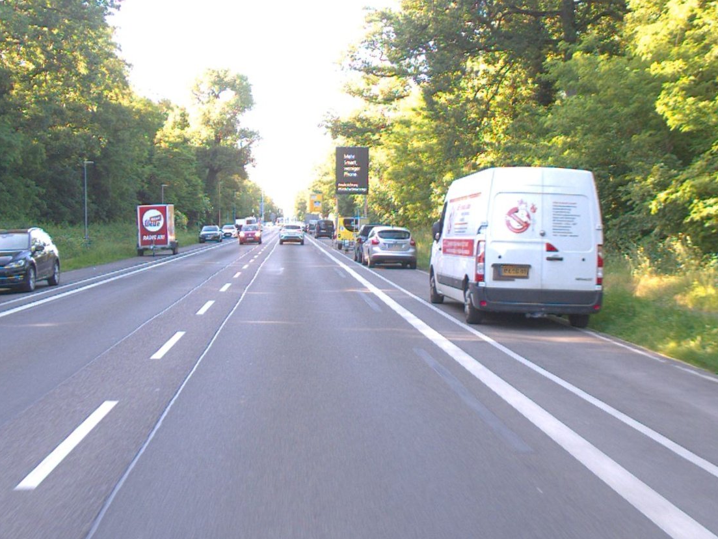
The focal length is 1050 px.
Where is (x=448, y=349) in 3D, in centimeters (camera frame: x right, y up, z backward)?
(113, -96, -1338)

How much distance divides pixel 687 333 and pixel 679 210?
568 inches

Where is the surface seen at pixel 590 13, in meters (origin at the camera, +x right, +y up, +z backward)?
(10.52, 11.08, -47.69)

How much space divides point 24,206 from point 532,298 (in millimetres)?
54785

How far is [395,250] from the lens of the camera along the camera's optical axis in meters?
37.8

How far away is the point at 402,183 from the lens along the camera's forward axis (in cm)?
7742

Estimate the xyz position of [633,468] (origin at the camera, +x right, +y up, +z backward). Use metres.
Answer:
(1.80, -1.24, -7.02)

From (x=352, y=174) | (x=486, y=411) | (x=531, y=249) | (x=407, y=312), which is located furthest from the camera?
(x=352, y=174)

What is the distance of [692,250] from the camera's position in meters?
25.1

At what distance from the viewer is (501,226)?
53.8 feet

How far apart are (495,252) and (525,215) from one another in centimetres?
73

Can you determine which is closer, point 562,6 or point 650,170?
point 650,170

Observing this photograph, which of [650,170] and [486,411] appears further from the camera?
[650,170]

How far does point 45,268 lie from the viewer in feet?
86.1

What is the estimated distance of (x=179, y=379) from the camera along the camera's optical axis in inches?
413

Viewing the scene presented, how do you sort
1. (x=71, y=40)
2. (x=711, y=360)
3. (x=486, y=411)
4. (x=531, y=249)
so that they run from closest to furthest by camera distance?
(x=486, y=411) < (x=711, y=360) < (x=531, y=249) < (x=71, y=40)

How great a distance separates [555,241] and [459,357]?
14.6 ft

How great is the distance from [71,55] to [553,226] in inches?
1658

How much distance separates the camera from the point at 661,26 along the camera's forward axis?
30157 millimetres

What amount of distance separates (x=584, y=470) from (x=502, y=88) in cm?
5621

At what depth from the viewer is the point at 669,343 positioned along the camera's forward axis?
46.6ft

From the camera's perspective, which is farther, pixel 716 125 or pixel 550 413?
pixel 716 125

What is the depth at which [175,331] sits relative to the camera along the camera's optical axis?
15.0 meters
